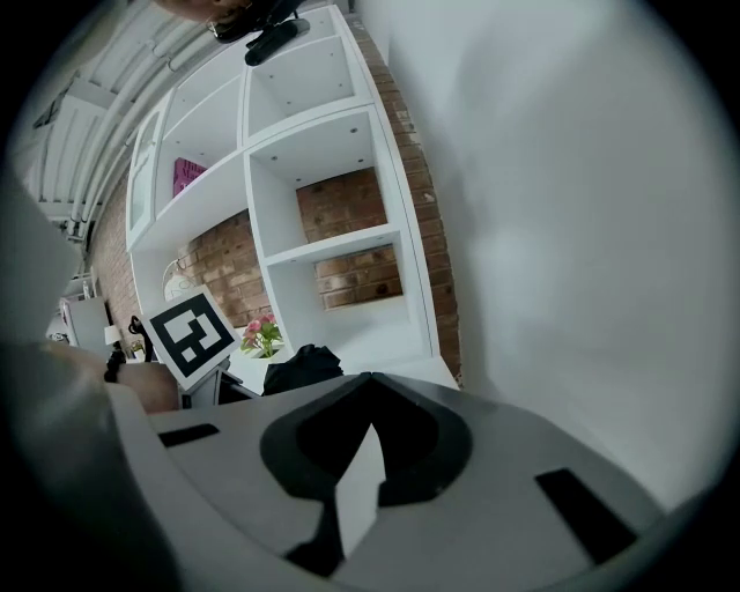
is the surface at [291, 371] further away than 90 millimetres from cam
Yep.
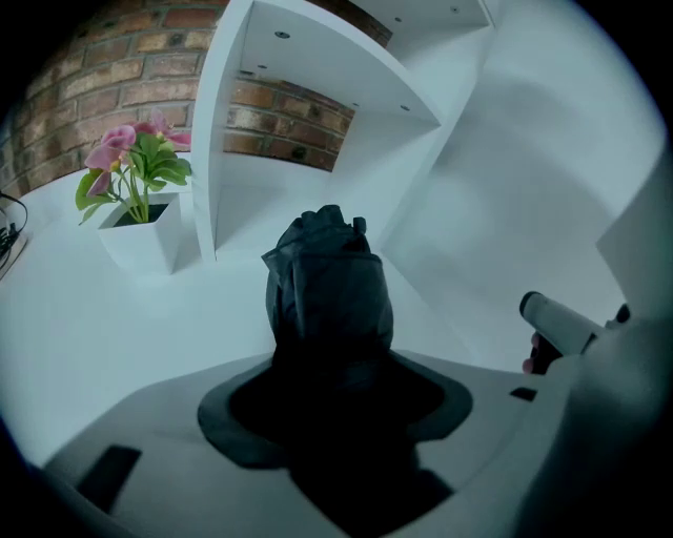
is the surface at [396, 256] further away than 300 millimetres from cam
Yep.
